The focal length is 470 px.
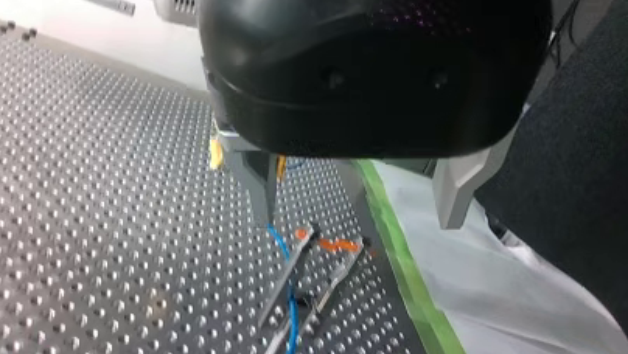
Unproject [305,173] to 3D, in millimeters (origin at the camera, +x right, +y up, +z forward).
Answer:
(-12, 6, 684)

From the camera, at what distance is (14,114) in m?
0.51

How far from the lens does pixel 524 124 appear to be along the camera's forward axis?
890 millimetres

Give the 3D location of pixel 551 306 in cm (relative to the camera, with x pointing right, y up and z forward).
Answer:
(33.3, -18.3, 65.6)

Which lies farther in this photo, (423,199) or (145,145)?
(423,199)

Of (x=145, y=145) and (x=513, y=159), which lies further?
(x=513, y=159)

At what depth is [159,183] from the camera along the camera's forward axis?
0.50 meters

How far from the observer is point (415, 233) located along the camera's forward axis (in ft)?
2.18

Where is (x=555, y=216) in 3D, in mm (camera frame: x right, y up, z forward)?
(414, -68, 803)

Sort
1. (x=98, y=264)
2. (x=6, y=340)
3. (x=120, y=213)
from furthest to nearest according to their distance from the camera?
(x=120, y=213) → (x=98, y=264) → (x=6, y=340)

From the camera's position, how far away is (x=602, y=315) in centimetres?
70.2

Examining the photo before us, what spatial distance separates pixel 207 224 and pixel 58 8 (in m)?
0.87

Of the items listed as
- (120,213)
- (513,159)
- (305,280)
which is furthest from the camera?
(513,159)

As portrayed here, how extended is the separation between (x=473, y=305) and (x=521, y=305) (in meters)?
0.11

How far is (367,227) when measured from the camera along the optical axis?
61.2cm

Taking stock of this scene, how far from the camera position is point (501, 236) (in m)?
0.88

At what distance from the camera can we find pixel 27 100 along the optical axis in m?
0.55

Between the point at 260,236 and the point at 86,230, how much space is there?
0.541 ft

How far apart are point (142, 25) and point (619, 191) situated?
105.1 centimetres

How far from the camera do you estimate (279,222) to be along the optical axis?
53.2cm

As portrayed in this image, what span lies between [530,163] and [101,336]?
76.3 cm

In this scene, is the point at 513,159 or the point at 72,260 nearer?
the point at 72,260

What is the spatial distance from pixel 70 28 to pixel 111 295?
0.88 metres
